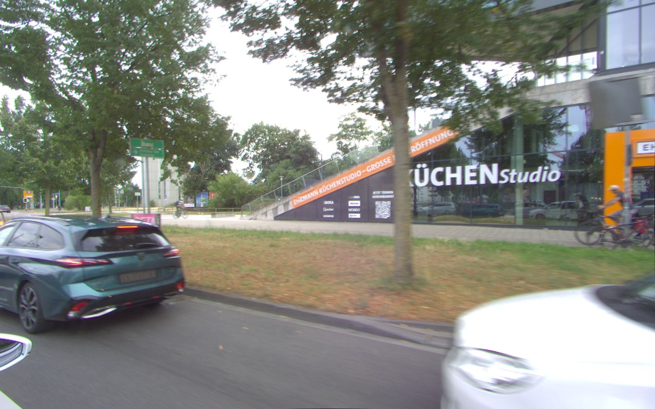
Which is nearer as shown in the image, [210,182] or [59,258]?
[59,258]

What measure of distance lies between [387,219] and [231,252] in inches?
472

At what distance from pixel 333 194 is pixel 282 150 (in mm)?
46726

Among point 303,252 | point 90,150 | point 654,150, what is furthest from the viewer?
point 654,150

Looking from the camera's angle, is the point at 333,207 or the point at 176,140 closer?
the point at 176,140

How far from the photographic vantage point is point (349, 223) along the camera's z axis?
20.5 metres

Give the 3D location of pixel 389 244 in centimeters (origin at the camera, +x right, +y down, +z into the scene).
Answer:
(201, 105, 1093)

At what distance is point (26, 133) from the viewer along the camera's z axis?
29400mm

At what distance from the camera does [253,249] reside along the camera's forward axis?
10313 mm

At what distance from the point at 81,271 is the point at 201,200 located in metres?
62.9

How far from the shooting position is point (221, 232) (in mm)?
15341

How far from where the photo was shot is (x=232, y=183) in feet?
176

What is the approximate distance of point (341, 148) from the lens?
195 feet

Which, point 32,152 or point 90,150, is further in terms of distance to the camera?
point 32,152

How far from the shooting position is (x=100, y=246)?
423 centimetres

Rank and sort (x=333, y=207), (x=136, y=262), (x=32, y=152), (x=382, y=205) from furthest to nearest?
1. (x=32, y=152)
2. (x=333, y=207)
3. (x=382, y=205)
4. (x=136, y=262)

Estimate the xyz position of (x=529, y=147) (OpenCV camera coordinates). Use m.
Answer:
(15.12, -4.56, 25.11)

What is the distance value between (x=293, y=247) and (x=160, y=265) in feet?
19.6

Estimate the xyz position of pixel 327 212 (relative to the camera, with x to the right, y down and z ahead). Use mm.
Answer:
(-49, 108, 22472)

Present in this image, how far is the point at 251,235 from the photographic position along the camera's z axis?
14093mm

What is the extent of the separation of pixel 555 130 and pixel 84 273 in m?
29.4

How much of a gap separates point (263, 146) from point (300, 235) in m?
66.7

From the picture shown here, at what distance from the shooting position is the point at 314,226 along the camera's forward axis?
19044mm
